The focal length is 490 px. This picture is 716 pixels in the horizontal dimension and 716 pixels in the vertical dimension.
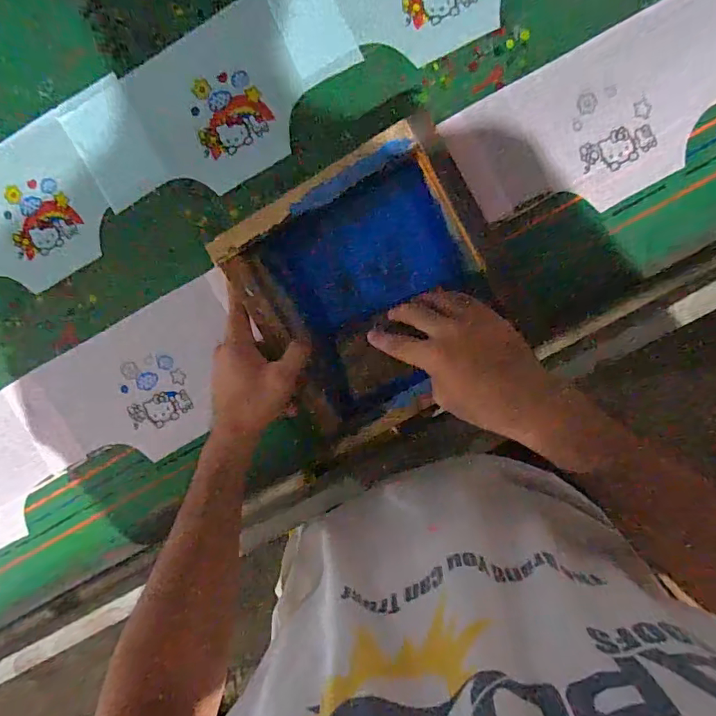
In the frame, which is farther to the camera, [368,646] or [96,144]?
[96,144]

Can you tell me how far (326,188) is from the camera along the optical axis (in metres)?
0.47

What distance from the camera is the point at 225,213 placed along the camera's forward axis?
51.4 centimetres

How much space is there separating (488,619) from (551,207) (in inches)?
15.31

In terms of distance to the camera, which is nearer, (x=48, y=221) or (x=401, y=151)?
(x=401, y=151)

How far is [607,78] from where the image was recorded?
1.548 feet

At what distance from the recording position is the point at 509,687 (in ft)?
0.74

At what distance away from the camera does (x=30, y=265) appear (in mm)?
528

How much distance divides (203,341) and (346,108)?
0.29 m

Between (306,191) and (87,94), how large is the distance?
261mm

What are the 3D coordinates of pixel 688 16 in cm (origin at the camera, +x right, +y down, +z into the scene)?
(31.0, -32.0, 45.6)

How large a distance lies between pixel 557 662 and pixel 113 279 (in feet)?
1.71

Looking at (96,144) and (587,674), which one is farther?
(96,144)

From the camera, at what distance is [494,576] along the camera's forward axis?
304mm

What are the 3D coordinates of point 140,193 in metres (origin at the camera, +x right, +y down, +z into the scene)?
(-0.232, -0.175, 0.517)

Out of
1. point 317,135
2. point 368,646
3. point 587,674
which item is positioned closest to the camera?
point 587,674

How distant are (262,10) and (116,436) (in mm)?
473

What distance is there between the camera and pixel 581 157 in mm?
486

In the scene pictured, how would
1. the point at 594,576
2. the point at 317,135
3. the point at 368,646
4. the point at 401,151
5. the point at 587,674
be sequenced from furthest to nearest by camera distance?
the point at 317,135, the point at 401,151, the point at 594,576, the point at 368,646, the point at 587,674

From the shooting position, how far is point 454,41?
479 mm

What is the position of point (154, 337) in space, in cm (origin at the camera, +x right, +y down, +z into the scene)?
(-22.4, -2.2, 53.3)

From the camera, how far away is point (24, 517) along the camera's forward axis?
1.857 feet

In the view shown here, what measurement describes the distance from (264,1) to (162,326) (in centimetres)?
34.7
